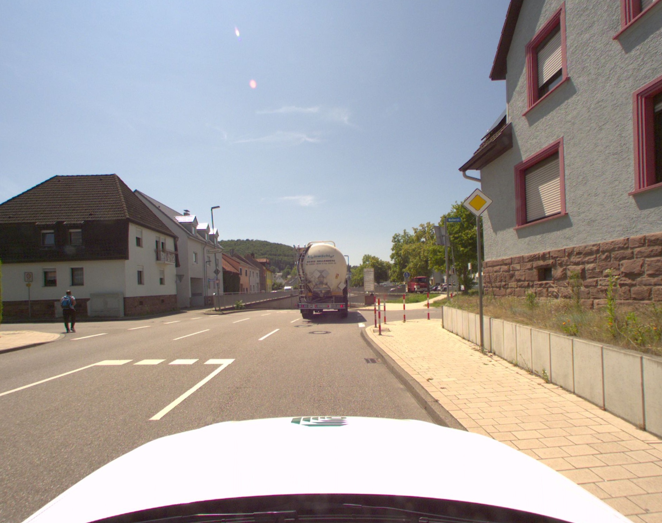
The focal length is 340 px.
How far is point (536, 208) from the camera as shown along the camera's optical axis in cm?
928

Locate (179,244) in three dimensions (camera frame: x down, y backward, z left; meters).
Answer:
(-1.69, -35.27, 16.20)

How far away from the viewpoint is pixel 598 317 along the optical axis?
5326mm

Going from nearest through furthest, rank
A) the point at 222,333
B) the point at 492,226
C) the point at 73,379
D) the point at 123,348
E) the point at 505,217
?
the point at 73,379, the point at 123,348, the point at 505,217, the point at 492,226, the point at 222,333

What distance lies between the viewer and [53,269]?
22654 mm

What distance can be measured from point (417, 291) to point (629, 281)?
40651 millimetres

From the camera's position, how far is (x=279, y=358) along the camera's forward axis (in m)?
7.36

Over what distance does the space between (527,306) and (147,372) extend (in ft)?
24.3

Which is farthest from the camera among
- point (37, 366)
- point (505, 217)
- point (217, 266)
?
point (217, 266)

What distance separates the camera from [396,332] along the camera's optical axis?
10170mm

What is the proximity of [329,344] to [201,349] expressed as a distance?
3338 mm

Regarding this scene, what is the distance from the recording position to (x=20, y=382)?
17.8ft

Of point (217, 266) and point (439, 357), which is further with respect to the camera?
point (217, 266)

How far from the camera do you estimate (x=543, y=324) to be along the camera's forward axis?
519 centimetres

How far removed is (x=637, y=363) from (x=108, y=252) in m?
26.8

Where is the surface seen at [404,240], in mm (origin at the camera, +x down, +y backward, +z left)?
(-3007, -52489, -10960)

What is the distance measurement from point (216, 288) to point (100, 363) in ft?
129

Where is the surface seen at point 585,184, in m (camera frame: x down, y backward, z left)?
(-1.54, -7.46, -5.24)

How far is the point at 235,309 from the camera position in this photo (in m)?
31.2

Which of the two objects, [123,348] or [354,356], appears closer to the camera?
[354,356]

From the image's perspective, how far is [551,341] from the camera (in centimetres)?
461

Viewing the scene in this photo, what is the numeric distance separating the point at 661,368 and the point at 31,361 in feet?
34.7

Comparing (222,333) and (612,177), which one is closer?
(612,177)
